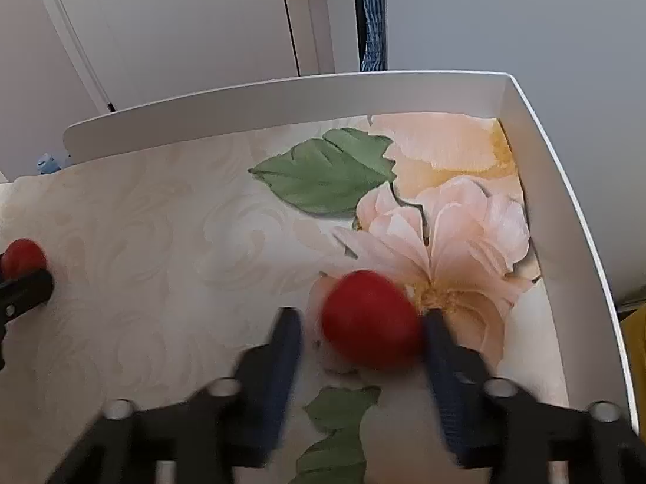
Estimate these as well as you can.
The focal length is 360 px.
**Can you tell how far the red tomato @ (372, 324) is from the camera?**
I'd say 106 millimetres.

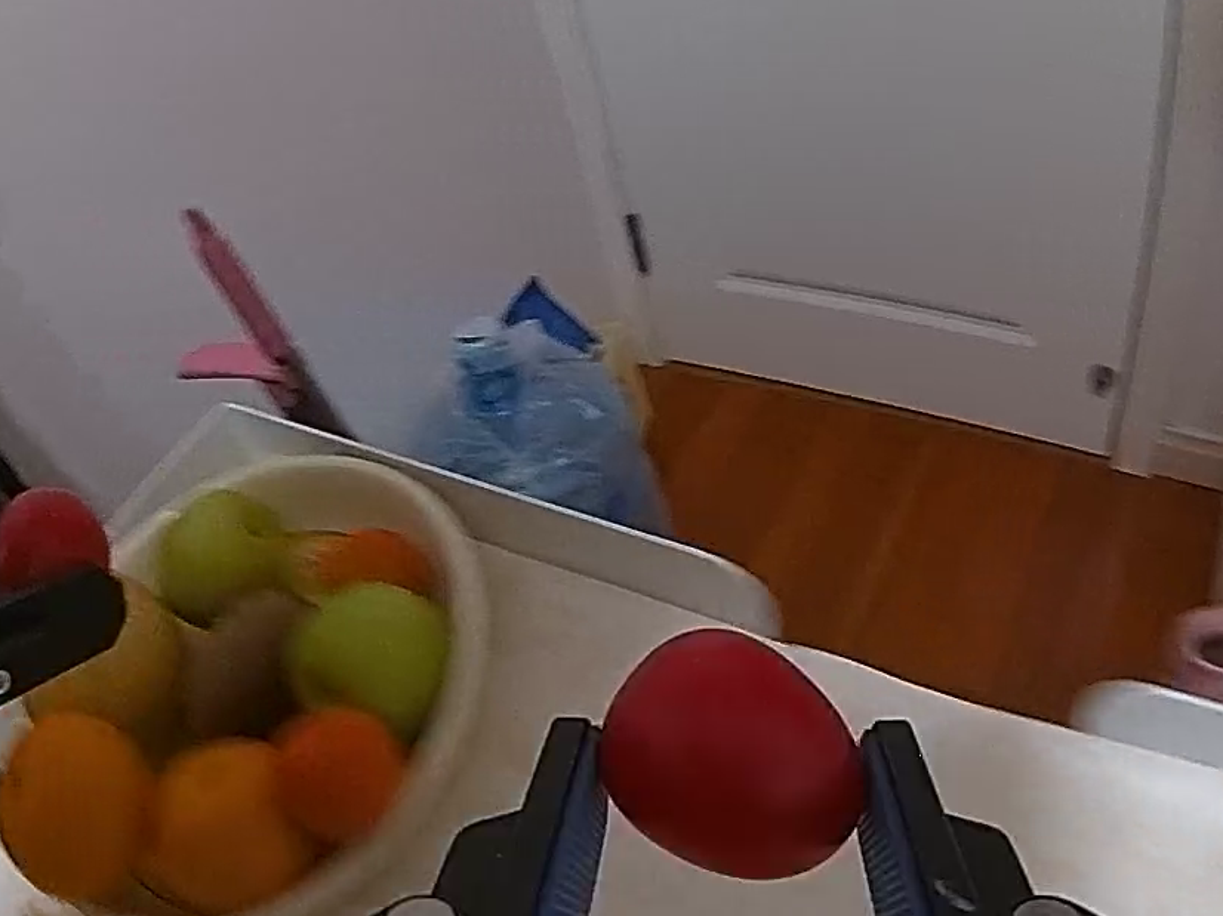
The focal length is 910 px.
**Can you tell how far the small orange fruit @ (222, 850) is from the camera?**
I'd say 216 millimetres.

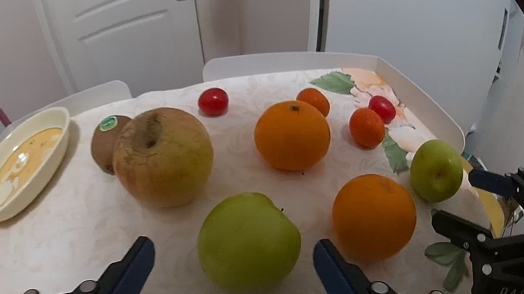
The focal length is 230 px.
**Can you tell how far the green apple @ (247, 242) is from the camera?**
I'd say 97 millimetres.

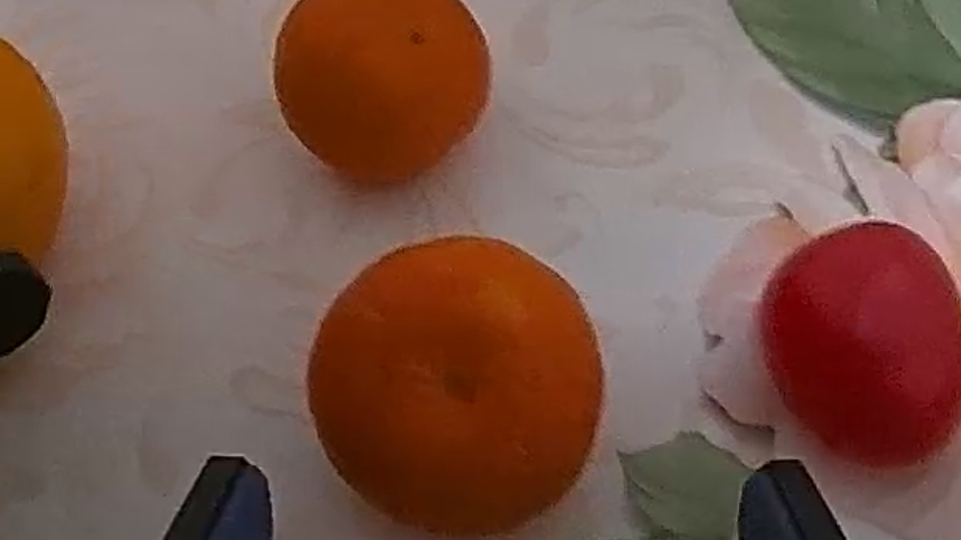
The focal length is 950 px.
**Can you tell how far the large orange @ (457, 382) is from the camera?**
I'd say 110 millimetres.

